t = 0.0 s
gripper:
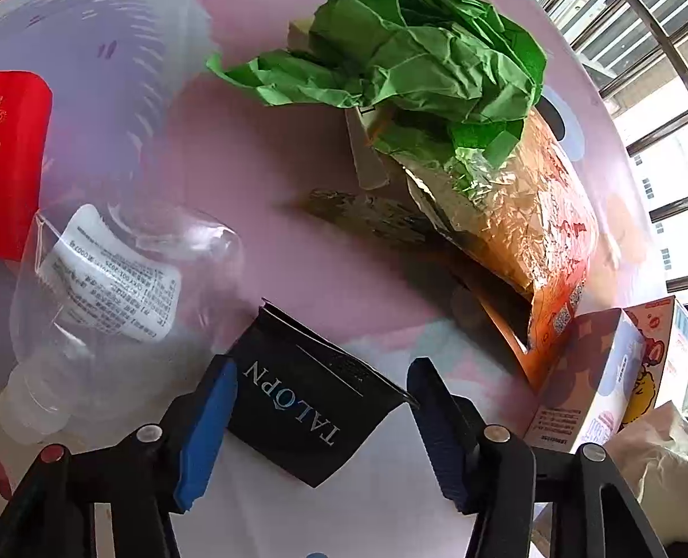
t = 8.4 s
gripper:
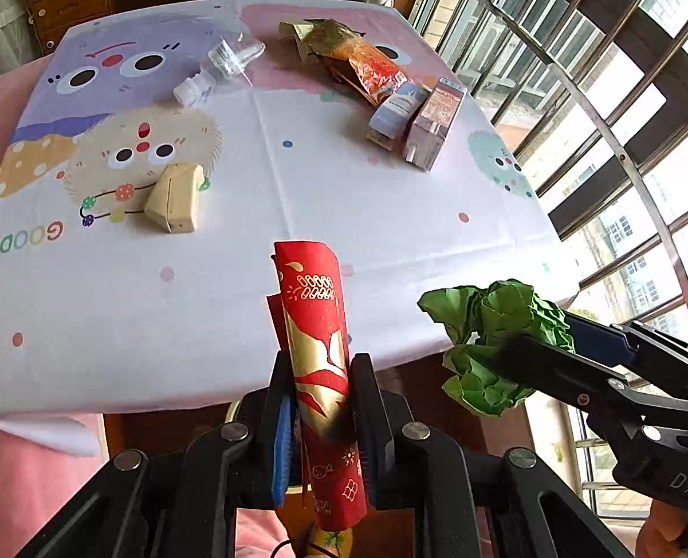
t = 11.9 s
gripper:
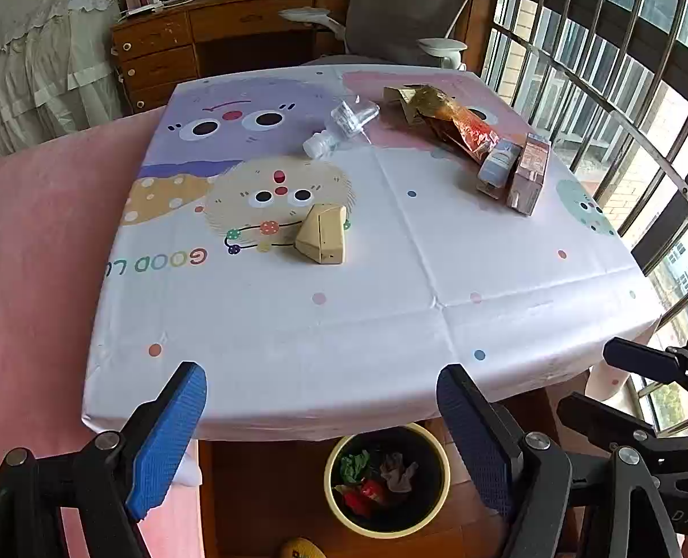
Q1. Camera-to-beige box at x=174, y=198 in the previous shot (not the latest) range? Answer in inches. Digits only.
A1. 10.5

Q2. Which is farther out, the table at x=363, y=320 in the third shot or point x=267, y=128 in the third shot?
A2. point x=267, y=128 in the third shot

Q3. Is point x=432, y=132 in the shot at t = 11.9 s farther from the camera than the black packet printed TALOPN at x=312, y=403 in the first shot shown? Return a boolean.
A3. true

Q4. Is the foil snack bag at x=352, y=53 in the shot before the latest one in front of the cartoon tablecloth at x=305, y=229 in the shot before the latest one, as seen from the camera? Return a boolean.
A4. false

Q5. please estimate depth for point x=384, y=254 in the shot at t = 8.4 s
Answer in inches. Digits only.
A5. 12.4

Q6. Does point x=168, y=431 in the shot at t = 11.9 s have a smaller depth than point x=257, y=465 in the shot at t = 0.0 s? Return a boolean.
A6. true

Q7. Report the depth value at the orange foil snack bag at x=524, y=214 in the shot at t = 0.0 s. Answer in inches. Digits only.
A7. 5.3

